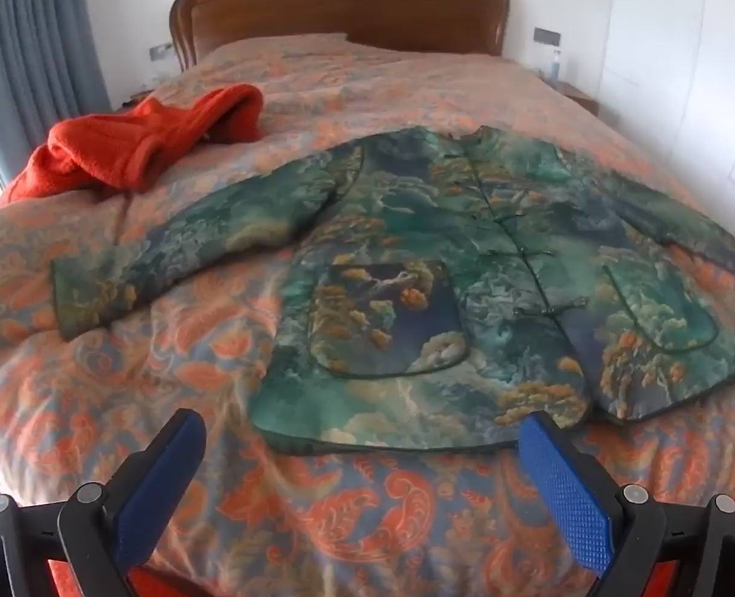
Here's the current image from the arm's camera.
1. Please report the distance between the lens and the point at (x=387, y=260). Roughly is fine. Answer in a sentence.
The point at (x=387, y=260) is at a depth of 41 cm.
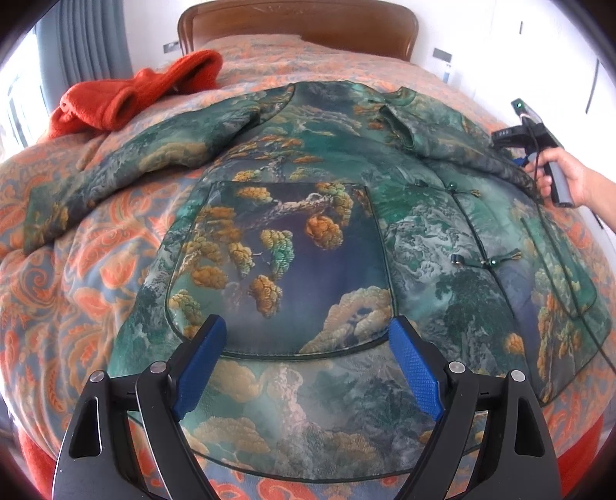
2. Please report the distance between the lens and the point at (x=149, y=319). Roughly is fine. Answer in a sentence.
The point at (x=149, y=319) is at a depth of 12 cm.
